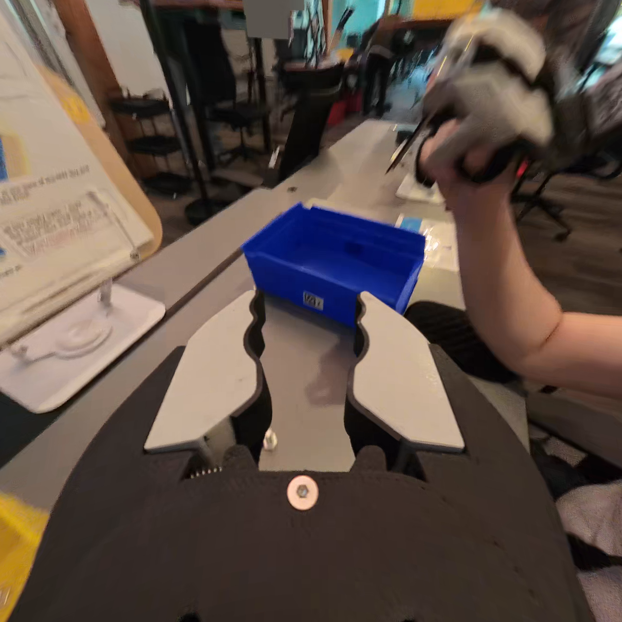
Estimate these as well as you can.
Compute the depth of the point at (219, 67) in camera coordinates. The point at (219, 67) sits about 236.1 cm away.
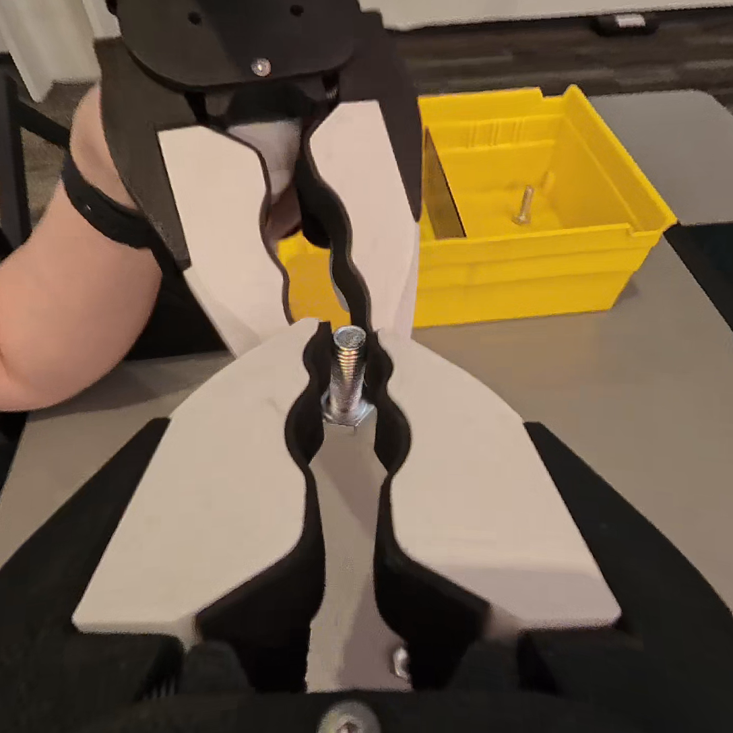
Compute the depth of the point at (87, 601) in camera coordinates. The point at (87, 601) sits about 6.6 cm away.
